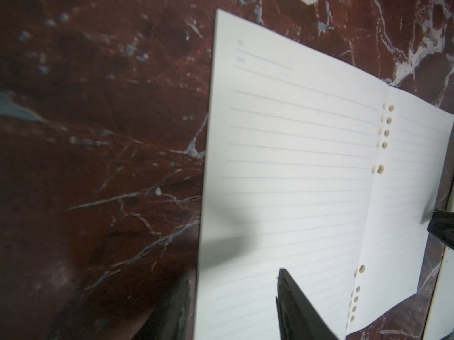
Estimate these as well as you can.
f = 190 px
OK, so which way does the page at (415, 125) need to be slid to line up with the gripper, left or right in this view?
Left.
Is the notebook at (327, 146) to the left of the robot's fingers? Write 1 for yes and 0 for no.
0
